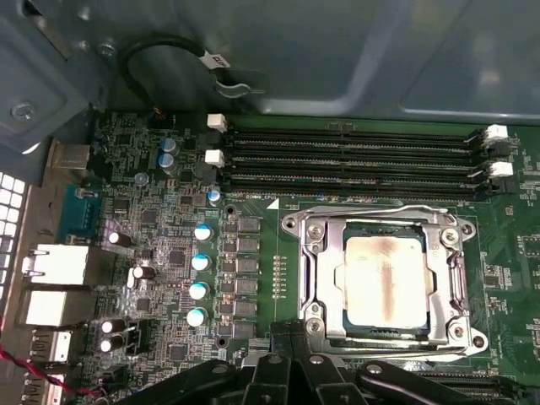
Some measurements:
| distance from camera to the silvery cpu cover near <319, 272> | 16.6 cm |
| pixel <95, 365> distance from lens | 15.8 cm |
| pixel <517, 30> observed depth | 12.7 cm |
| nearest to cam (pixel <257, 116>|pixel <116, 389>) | pixel <116, 389> |
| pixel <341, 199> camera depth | 18.0 cm |
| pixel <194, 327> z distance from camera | 16.5 cm |
